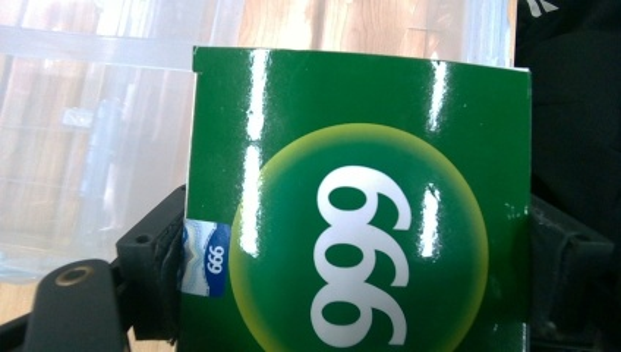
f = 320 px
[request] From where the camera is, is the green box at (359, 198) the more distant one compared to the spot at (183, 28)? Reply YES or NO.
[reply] NO.
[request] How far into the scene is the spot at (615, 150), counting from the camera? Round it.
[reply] 0.23 m.
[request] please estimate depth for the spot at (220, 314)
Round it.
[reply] 0.07 m.
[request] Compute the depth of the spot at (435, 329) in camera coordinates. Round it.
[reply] 0.07 m.
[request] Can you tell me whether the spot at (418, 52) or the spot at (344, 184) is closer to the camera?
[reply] The spot at (344, 184).
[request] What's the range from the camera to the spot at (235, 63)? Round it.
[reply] 0.07 m.
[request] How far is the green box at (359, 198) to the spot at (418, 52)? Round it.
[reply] 0.23 m.
